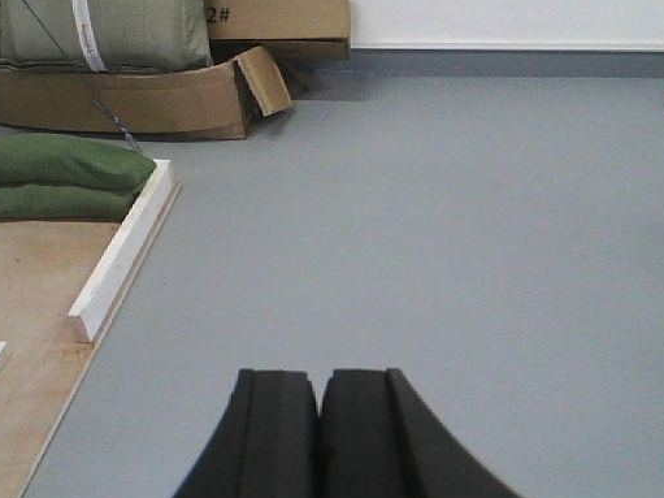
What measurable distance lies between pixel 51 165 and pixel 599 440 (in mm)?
1434

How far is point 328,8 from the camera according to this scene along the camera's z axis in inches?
85.01

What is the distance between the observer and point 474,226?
1.748 meters

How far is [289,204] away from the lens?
6.059 feet

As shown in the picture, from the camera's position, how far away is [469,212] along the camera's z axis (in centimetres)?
180.0

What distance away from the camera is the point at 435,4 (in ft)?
7.901

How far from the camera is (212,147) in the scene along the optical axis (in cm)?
212.4

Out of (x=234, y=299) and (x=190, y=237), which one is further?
(x=190, y=237)

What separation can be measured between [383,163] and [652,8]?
1.217m

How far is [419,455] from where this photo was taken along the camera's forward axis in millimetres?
110

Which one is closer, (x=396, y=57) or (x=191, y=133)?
(x=191, y=133)

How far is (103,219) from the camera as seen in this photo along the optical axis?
5.750 ft

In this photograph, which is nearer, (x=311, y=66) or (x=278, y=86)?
(x=278, y=86)

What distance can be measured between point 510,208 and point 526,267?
26.3 centimetres

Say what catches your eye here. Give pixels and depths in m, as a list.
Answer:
- grey floor [476,239]: 1.700 m

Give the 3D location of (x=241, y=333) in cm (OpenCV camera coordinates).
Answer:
(-20.2, 18.8, 142.6)

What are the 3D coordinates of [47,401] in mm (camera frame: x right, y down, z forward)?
(-558, 298, 1261)

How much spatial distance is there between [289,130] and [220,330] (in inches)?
38.92
